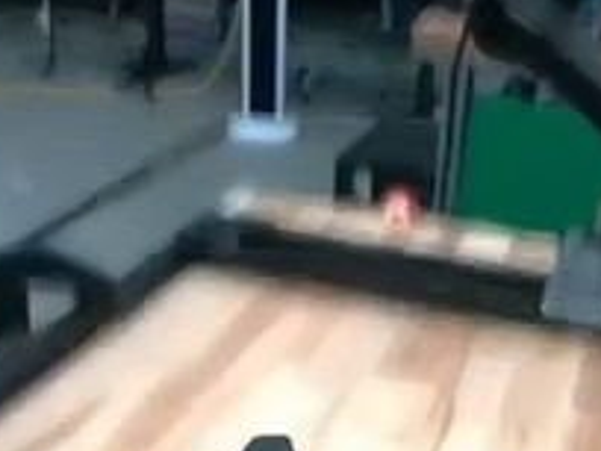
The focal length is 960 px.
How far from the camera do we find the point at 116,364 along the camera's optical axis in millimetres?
651

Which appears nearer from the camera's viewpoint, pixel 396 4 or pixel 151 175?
pixel 151 175

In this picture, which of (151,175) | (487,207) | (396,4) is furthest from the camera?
(396,4)

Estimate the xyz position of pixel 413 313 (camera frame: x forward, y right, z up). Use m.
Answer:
(0.735, 0.089, -0.068)

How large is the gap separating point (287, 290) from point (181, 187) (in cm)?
282.0

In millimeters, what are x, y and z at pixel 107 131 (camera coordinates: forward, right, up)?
(4180, -761, 374)

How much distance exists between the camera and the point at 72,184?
358.9 centimetres

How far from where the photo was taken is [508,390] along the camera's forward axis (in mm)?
623

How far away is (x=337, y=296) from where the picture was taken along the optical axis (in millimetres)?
762

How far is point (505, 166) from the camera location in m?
1.983

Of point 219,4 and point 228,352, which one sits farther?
point 219,4

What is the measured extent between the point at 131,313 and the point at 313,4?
4353 millimetres

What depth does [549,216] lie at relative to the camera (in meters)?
1.957

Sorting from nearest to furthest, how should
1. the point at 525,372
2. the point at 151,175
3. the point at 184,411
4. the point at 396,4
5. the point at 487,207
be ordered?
the point at 184,411 < the point at 525,372 < the point at 487,207 < the point at 151,175 < the point at 396,4

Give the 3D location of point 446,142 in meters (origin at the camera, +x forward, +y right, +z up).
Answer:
(2.064, 0.318, 0.177)

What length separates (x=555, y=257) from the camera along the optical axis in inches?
32.73

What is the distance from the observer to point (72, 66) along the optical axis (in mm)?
5067

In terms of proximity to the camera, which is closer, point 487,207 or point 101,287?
point 101,287

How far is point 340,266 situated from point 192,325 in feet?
0.455

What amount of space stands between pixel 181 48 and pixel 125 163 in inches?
56.06

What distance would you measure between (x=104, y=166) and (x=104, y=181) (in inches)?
6.13

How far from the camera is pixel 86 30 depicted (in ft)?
17.108

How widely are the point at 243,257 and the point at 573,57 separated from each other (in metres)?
0.305
